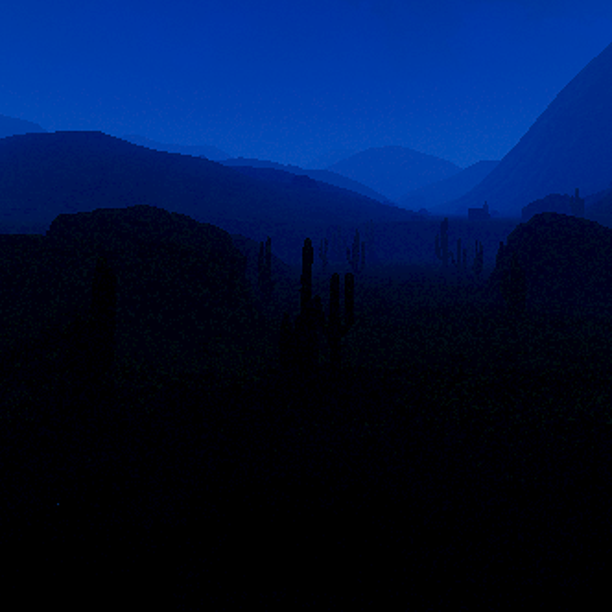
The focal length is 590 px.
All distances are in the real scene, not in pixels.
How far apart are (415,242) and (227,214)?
25223 mm

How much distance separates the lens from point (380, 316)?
27.6 m

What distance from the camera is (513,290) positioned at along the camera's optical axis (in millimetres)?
26859

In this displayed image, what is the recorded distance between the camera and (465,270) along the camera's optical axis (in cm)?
5507

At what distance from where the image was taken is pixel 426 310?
93.3 feet

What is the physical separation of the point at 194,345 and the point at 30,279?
7540 millimetres

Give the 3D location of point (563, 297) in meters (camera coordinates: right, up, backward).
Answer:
(14.66, 0.50, -33.83)

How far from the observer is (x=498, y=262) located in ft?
125

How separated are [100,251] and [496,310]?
1865cm

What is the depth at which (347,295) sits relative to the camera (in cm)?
1481

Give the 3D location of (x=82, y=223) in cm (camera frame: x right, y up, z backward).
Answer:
(-1059, 387, -2765)

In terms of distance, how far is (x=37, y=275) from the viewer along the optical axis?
2306 centimetres

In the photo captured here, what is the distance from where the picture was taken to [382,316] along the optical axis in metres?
27.6

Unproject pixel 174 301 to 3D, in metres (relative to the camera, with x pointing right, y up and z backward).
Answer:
(-5.40, 0.21, -24.39)

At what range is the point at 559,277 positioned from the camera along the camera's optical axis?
34.4m

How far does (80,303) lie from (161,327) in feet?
13.1

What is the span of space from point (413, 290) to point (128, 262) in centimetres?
1975
